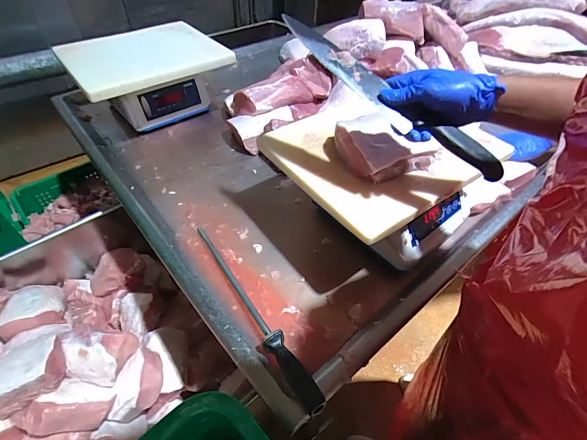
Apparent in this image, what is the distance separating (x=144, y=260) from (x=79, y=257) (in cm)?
19.4

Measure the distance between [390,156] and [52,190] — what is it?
1.435 meters

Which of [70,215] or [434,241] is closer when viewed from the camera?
[434,241]

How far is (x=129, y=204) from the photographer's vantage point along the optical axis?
0.742 metres

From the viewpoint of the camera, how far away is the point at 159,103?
93.3 cm

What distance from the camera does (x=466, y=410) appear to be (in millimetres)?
485

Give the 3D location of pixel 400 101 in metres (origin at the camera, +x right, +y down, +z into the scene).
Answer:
(0.139, -0.154, 0.435)

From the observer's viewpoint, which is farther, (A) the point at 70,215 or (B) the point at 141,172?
(A) the point at 70,215

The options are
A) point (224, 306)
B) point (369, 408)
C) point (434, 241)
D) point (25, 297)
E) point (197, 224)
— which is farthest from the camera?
point (369, 408)

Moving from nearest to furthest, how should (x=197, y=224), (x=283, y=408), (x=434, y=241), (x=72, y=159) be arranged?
1. (x=283, y=408)
2. (x=434, y=241)
3. (x=197, y=224)
4. (x=72, y=159)

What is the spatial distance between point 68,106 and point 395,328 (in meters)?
1.125

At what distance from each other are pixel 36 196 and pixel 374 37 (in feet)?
4.599

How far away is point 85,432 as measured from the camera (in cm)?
63.9

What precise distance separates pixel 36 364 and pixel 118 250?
449mm

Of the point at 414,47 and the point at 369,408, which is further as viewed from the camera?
the point at 369,408

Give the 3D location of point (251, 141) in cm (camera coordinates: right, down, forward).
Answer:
(-11.0, -20.5, 88.0)

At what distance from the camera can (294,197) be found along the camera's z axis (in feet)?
2.556

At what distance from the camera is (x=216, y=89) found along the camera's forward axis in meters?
1.226

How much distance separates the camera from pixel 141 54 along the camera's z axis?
105.8 centimetres

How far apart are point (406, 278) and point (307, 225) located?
22.5 cm

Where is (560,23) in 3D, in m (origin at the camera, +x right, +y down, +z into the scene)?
(0.995, -0.732, 1.238)

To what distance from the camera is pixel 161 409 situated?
2.491ft

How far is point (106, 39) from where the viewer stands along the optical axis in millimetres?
1009
